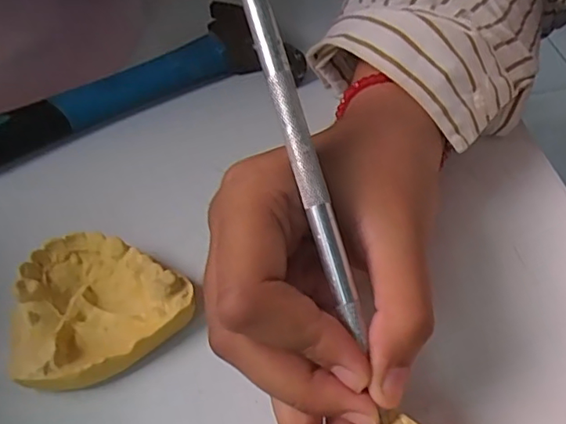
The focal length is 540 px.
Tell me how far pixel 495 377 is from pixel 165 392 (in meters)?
0.122

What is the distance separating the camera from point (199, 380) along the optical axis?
20.2 centimetres

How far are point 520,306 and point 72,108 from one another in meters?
0.238

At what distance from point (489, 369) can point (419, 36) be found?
131 mm

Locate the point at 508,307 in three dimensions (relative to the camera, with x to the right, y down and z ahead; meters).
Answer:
(0.093, 0.040, 0.214)

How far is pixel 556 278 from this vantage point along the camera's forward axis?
0.223 m

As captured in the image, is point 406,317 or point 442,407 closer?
point 406,317

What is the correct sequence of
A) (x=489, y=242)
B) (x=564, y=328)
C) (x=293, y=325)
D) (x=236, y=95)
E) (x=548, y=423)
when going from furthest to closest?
(x=236, y=95), (x=489, y=242), (x=564, y=328), (x=548, y=423), (x=293, y=325)

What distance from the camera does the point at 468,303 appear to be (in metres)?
0.213

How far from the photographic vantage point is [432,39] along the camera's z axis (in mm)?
214

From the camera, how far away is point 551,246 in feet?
0.762

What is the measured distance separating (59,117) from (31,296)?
114 mm

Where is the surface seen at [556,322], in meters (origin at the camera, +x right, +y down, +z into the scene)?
(0.112, 0.045, 0.208)

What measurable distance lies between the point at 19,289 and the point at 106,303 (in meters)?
0.030

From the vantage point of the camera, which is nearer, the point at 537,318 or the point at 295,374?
the point at 295,374

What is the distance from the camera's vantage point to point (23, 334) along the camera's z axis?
0.697 ft

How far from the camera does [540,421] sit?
6.94 inches

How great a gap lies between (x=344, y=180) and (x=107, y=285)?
11.4 cm

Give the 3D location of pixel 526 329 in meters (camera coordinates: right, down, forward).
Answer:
(0.098, 0.047, 0.207)

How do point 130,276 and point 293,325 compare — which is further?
point 130,276

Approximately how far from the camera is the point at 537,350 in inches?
7.82

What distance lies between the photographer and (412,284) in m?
0.153

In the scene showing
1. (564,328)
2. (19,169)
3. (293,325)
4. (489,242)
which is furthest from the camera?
(19,169)
